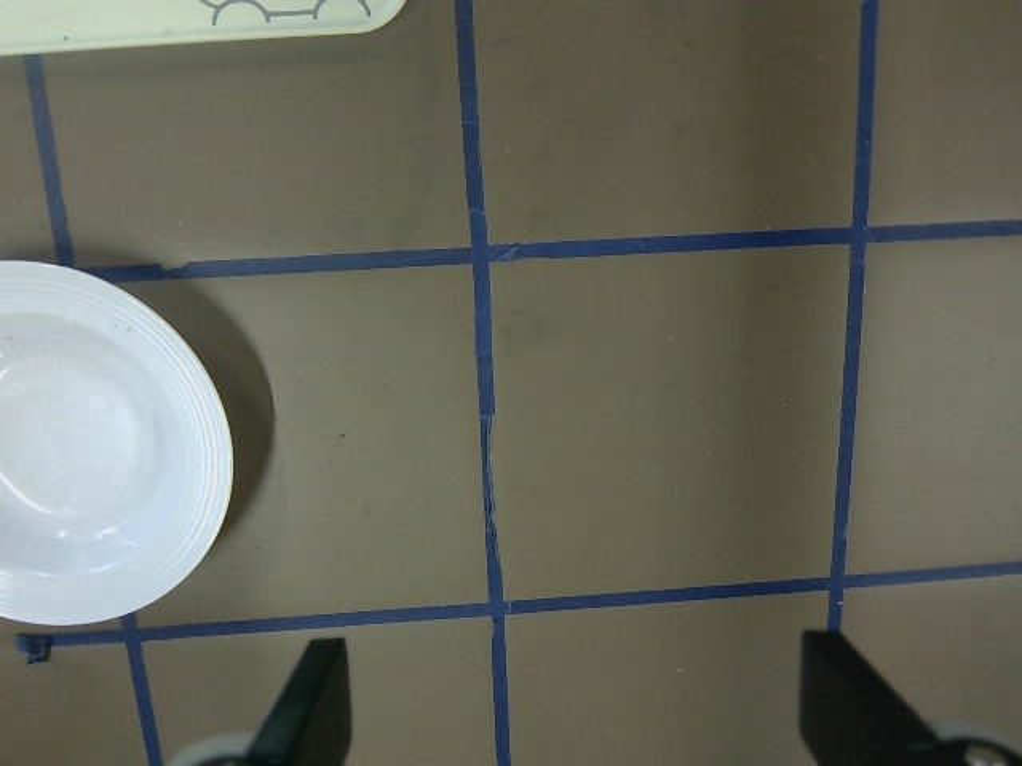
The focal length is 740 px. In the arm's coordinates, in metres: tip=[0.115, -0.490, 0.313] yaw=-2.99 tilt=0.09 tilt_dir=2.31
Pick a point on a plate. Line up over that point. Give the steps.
Plate: pixel (96, 463)
Going straight down, the gripper lands at: (509, 391)
Error right in the picture ~ -0.260 m
Error up in the picture ~ -0.039 m
Picture right, in the arm's axes = (cos(yaw), sin(yaw)) = (cos(-2.99), sin(-2.99)) = (-0.989, -0.151)
Picture up, in the arm's axes = (-sin(yaw), cos(yaw)) = (0.151, -0.989)
Move = error right * picture right + error up * picture up = -0.260 * (-0.989, -0.151) + (-0.039) * (0.151, -0.989) = (0.251, 0.078) m
Target = tip + move = (0.115, -0.490) + (0.251, 0.078) = (0.366, -0.412) m
Length of the move = sqrt(0.251**2 + 0.078**2) = 0.263 m
Lined up to begin with (within 0.02 m)? 0.263 >= 0.02, so no
